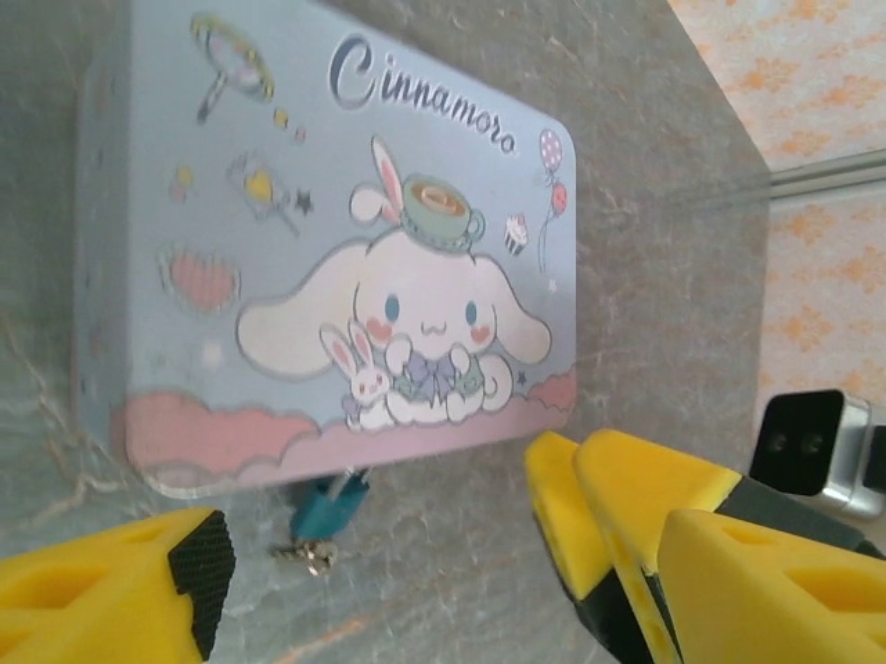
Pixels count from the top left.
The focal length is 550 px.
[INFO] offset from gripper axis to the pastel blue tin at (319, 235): 3.4 cm to the left, then 3.2 cm up
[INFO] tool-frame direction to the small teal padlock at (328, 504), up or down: down
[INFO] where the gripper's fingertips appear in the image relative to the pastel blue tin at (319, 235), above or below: below
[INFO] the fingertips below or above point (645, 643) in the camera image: above
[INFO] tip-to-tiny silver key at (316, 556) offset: 5.3 cm to the left, then 11.3 cm down, then 9.5 cm forward
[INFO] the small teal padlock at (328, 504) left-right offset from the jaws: 4.4 cm to the left
